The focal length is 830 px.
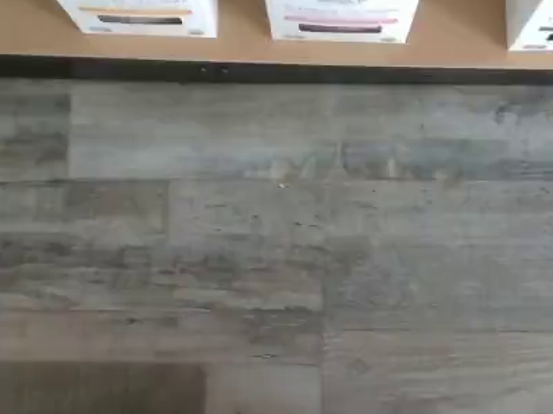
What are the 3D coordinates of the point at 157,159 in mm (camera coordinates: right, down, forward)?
(-114, -46, 812)

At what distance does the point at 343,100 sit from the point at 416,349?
9.73 inches

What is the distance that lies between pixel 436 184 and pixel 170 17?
0.292 meters

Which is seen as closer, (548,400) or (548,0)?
(548,0)

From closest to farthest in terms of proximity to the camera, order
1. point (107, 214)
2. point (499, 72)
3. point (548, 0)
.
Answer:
point (548, 0) → point (499, 72) → point (107, 214)

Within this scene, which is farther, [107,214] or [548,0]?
[107,214]

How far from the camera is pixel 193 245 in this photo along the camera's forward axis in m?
0.797

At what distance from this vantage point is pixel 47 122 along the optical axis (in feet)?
2.697

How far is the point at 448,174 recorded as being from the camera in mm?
795

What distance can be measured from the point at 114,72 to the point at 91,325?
0.239 m

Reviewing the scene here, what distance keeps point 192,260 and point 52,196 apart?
14.8 cm

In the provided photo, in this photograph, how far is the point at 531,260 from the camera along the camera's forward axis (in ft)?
2.554

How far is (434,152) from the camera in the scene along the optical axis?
0.799 m

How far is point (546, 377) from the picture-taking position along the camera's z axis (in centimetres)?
76.2

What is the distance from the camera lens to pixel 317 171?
2.629 ft

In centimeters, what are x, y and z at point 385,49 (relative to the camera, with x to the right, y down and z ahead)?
(9.7, -14.1, 74.3)

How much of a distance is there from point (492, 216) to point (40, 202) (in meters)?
0.430

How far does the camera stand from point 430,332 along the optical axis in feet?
2.536

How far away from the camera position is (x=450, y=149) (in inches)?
31.45

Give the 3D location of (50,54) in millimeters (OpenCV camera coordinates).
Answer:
(-201, -136, 759)

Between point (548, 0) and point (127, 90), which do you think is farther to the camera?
point (127, 90)

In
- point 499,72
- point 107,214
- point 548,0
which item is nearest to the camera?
point 548,0

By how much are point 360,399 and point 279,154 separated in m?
0.242
